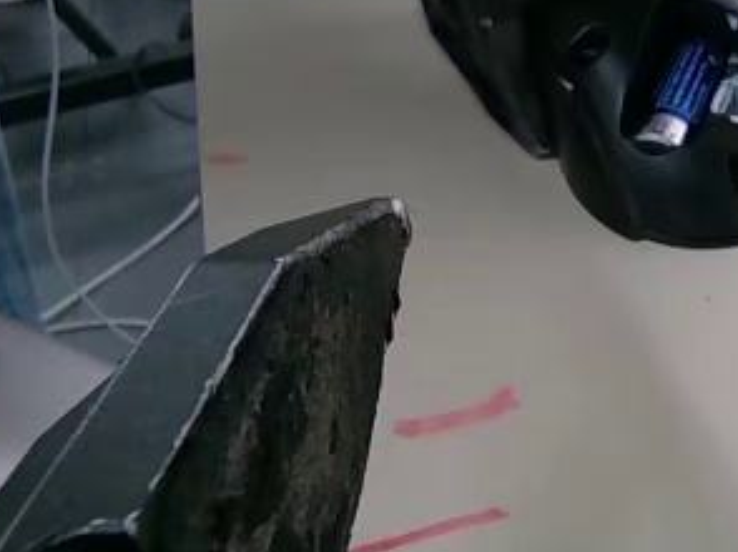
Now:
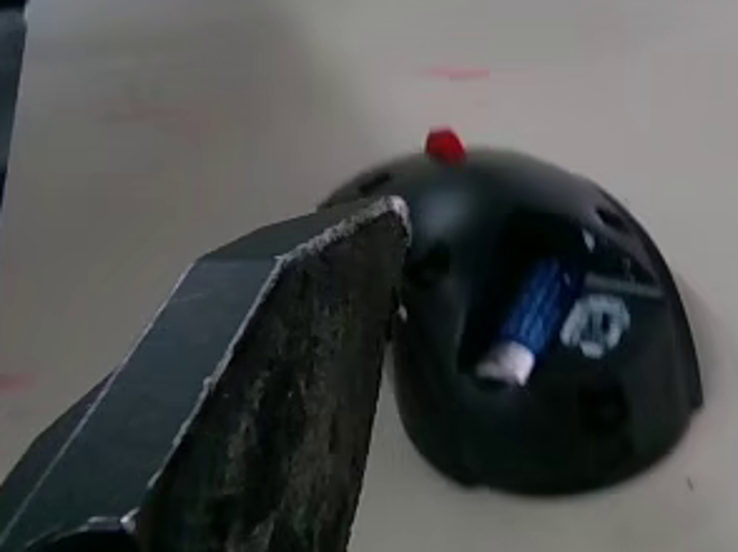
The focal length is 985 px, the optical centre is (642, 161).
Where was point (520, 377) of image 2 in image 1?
[676, 143]
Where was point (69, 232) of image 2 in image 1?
[255, 46]
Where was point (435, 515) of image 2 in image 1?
[605, 261]
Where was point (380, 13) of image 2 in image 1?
out of view
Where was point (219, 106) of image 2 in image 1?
out of view
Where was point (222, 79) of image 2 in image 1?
out of view
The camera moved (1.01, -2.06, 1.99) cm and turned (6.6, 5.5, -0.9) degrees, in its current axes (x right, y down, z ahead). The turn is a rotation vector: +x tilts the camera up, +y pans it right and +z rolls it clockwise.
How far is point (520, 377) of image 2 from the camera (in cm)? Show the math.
In image 1: (676, 143)
Lens distortion: small
Without the rotation = (676, 143) rotated by (-6.6, -5.5, 0.9) degrees = (581, 257)
Shift in y = 257 - 377 = -120 px
Pixels from centre = 257 - 161 = 96 px
Depth = (focal length · move down - pixels from centre · move ahead) / shift = (985 · (-2.06) - 96 · 1.99) / (-120) = (-2029.1 - 191.04) / (-120) = -2220.14 / (-120) = 18.5 cm
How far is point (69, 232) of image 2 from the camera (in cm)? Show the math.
In image 1: (255, 46)
Lens distortion: small
Without the rotation = (255, 46) rotated by (-6.6, -5.5, 0.9) degrees = (146, 151)
Shift in y = 151 - 232 = -81 px
Pixels from centre = 151 - 161 = -10 px
Depth = (focal length · move down - pixels from centre · move ahead) / shift = (985 · (-2.06) - (-10) · 1.99) / (-81) = (-2029.1 - (-19.9)) / (-81) = -2009.2 / (-81) = 24.8 cm
